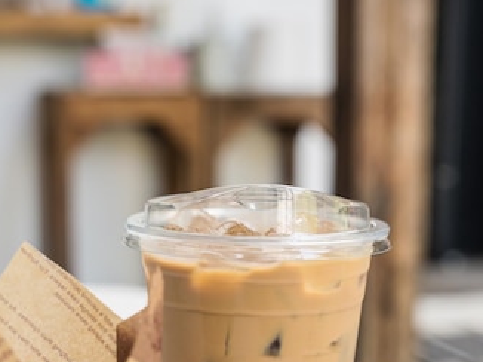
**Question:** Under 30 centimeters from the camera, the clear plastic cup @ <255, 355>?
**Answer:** no

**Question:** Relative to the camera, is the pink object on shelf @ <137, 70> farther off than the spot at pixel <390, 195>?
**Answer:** yes

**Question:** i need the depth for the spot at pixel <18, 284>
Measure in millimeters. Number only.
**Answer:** 612

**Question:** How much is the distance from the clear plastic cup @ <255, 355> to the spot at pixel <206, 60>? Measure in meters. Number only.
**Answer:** 1.976

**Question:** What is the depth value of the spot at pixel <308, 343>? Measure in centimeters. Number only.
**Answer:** 65.6

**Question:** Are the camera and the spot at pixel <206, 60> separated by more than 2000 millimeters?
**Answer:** yes

